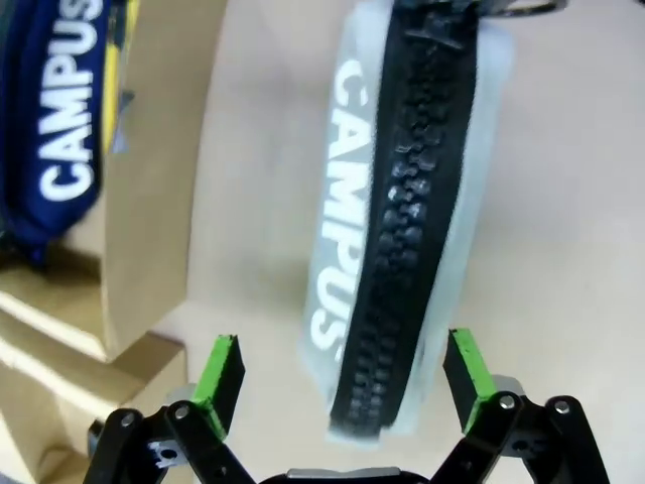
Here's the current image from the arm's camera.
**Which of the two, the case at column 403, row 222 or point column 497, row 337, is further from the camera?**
Point column 497, row 337, it's more distant.

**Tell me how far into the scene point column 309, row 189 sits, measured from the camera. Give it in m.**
Around 0.213 meters.

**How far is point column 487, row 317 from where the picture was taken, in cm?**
The camera is 21.5 centimeters from point column 487, row 317.

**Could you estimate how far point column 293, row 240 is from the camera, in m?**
It's roughly 0.223 meters from the lens.

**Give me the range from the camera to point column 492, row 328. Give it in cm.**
Roughly 21.6 centimeters.

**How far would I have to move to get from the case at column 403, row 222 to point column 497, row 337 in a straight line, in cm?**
Around 15.2 centimeters, point to point.

